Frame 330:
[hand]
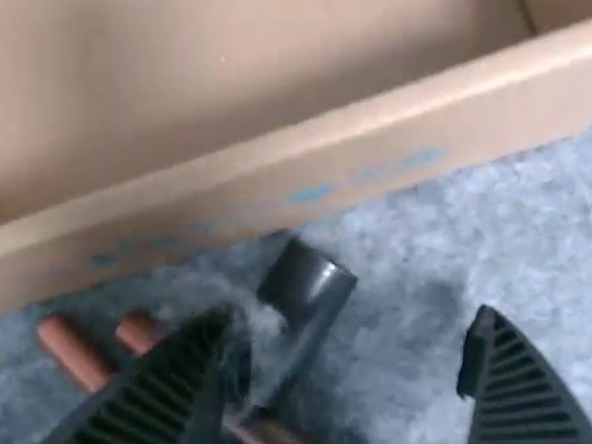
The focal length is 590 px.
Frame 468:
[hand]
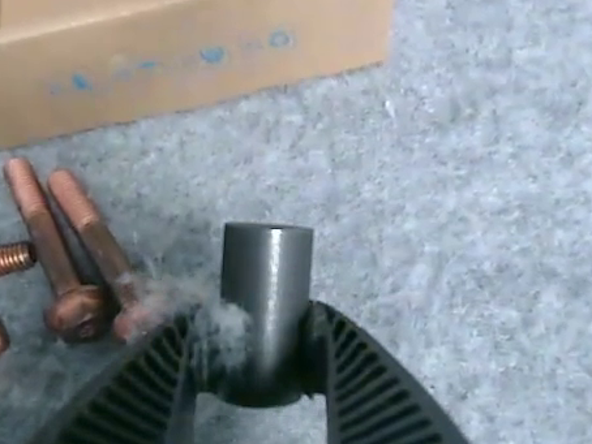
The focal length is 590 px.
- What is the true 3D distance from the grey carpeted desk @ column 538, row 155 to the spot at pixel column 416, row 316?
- Approximately 2.7 in.
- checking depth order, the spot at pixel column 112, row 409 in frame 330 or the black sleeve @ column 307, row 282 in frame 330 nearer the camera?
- The spot at pixel column 112, row 409 in frame 330.
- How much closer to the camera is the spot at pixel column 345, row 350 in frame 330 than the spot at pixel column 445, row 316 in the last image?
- 1.6 in.
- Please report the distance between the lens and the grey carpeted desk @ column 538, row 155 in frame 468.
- Approximately 7.7 in.
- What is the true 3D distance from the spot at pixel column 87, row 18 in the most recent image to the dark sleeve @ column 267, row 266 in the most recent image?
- Approximately 4.1 in.
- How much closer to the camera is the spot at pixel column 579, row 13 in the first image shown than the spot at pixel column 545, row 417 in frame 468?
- 1.9 in.
